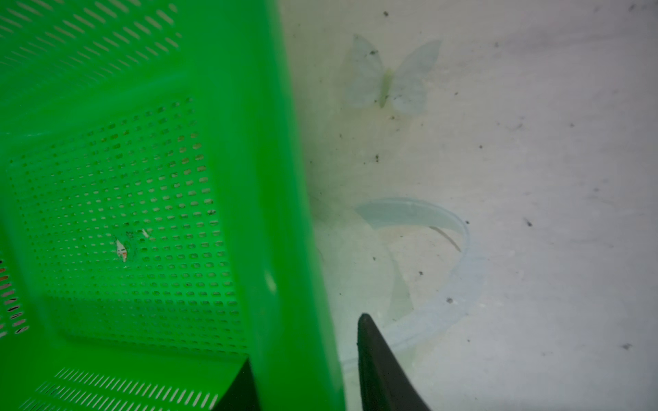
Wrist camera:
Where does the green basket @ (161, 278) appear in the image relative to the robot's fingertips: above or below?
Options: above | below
above
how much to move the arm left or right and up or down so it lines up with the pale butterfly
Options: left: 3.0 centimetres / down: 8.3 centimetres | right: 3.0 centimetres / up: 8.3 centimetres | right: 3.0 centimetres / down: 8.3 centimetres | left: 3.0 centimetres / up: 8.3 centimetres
right: 3.0 centimetres / up: 8.3 centimetres
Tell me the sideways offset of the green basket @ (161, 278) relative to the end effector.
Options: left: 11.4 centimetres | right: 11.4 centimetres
left: 11.4 centimetres
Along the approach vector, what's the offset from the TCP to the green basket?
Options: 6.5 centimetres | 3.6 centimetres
6.5 centimetres
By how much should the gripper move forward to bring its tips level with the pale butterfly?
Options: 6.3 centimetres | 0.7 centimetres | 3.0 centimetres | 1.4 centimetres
6.3 centimetres
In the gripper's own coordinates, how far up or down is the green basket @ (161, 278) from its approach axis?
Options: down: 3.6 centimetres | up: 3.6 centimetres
down: 3.6 centimetres
